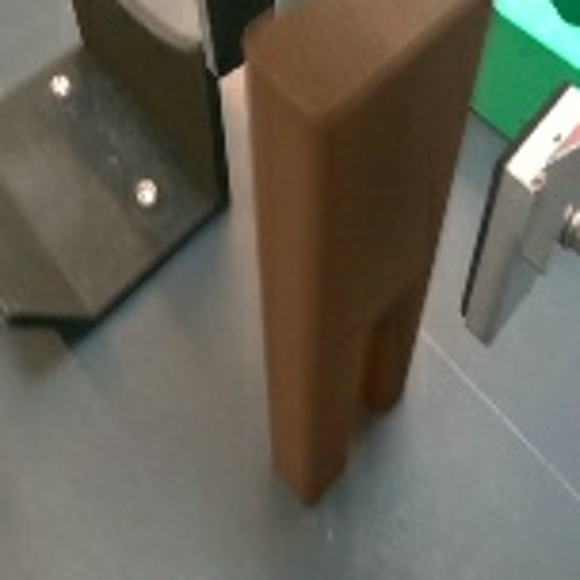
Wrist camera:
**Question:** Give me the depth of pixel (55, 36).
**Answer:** 13.6 inches

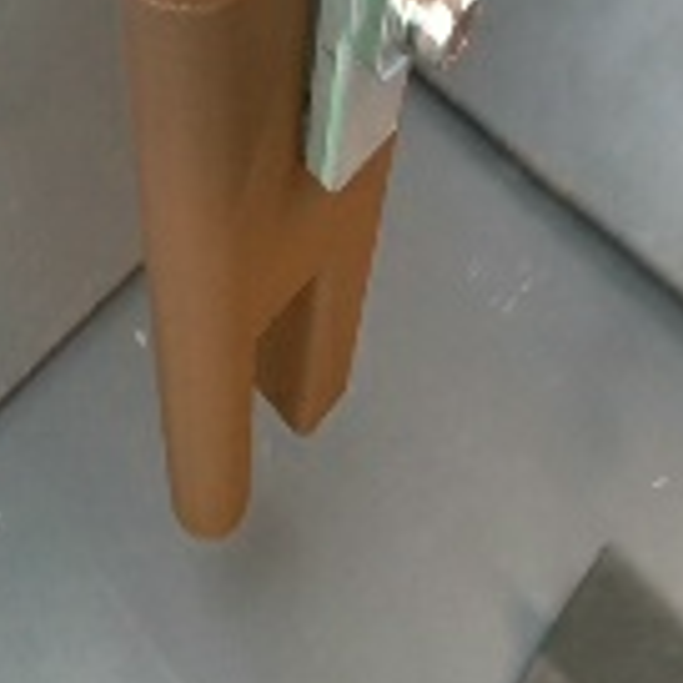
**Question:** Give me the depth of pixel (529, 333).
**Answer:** 14.9 inches

